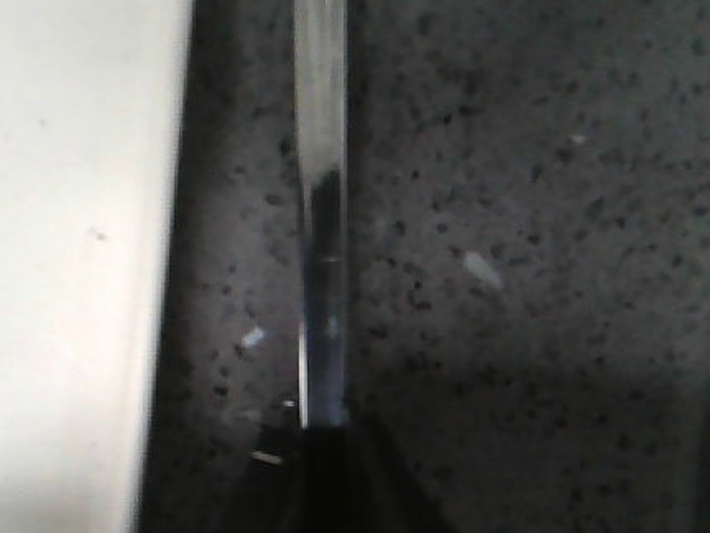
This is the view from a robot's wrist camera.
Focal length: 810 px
<question>Kindly provide the distance between the spot at [613, 334] and the spot at [446, 171]. Answer in m. Round it.</question>
<answer>0.04</answer>
<question>The spot at [112, 283] from the spot at [148, 514], distance (m)? Round it.</question>
<answer>0.04</answer>
<question>Does the spot at [112, 283] lie beyond 0.087m of the camera? Return a boolean.</question>
<answer>true</answer>
<question>Give me the range from the camera to the spot at [666, 41]. Answer in m. Round it.</question>
<answer>0.13</answer>
<question>Let me know the depth of the spot at [587, 418]. Answer in m. Round it.</question>
<answer>0.13</answer>
<question>Measure the spot at [666, 41] to the spot at [331, 359], straight line. Answer in m. Round it.</question>
<answer>0.07</answer>
<question>What is the depth value of the spot at [148, 514] (m)? Round it.</question>
<answer>0.12</answer>
<question>Estimate depth: the spot at [331, 359]. Answer in m. Round it.</question>
<answer>0.12</answer>
